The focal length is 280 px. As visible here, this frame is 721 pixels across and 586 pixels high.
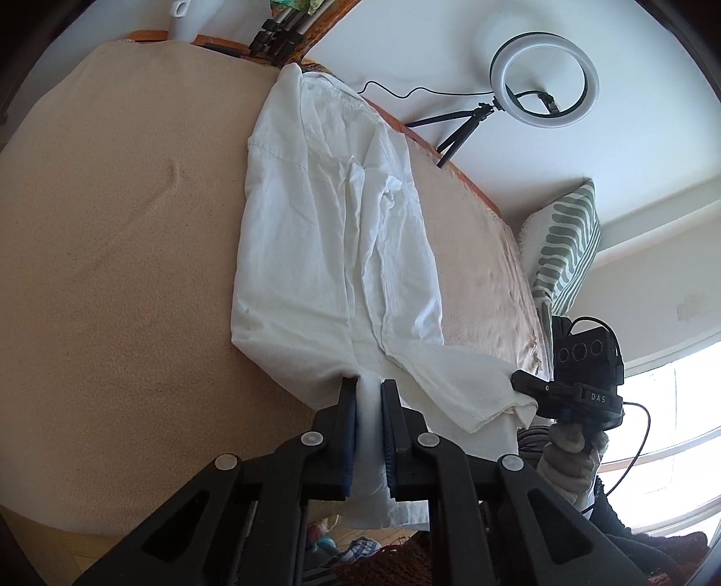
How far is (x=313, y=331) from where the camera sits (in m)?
0.209

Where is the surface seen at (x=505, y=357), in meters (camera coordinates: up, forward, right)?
(-0.090, 0.473, 0.268)

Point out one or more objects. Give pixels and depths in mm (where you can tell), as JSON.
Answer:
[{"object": "wrinkled white garment", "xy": [334, 235], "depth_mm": 249}, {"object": "bed", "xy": [113, 253]}]

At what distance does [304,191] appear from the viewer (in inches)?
9.44

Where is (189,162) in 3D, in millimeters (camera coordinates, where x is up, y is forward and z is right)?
(131, 185, -155)

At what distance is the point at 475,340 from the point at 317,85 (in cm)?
48.2

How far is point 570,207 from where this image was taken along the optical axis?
0.746 m

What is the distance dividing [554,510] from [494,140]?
2.665 feet

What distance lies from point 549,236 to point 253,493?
1.085 meters

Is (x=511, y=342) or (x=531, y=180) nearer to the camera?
(x=511, y=342)

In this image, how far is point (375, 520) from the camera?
104 millimetres

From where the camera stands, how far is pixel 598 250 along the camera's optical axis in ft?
3.405

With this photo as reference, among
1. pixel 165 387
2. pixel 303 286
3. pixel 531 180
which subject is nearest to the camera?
pixel 165 387

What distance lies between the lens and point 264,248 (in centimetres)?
20.2

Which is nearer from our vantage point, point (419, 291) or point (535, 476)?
point (535, 476)

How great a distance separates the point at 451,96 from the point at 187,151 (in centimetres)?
56.0

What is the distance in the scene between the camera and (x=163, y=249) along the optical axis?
0.159 m

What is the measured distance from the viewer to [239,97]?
23.8 centimetres
